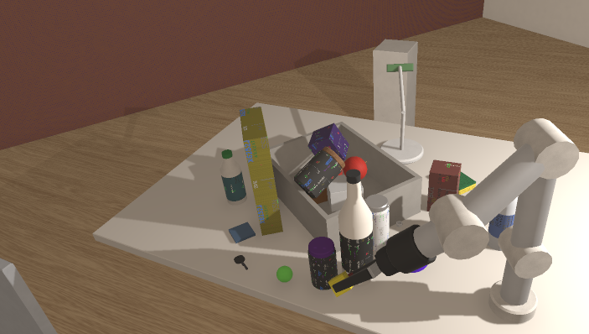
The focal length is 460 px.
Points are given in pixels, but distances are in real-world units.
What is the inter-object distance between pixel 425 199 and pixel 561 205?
1.209ft

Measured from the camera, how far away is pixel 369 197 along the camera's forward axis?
3.714 feet

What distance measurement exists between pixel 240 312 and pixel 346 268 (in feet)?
3.372

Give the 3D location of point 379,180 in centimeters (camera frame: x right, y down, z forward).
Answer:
(26.0, 4.0, 140.6)

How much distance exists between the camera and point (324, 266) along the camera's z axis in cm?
104.0

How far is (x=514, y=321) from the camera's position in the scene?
0.947m

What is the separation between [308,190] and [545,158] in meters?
0.616

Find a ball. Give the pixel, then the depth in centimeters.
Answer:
(284, 273), 110.2 centimeters

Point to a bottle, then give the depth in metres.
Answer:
(232, 179), 1.355 metres

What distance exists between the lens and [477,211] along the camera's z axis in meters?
0.718

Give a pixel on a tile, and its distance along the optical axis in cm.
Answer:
(241, 232), 128.6 cm

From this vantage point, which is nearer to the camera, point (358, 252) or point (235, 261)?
point (358, 252)

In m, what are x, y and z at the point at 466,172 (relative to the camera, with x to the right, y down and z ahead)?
(0.536, 0.017, 1.413)

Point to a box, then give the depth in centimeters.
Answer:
(260,169), 116.2 centimeters

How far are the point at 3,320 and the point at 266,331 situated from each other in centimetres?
101.2

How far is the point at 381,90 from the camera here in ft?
9.278

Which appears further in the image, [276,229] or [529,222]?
[276,229]

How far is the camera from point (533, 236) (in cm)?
83.9

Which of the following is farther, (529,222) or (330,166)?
(330,166)

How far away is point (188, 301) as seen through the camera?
2046 millimetres

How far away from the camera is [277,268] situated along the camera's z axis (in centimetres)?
116.6
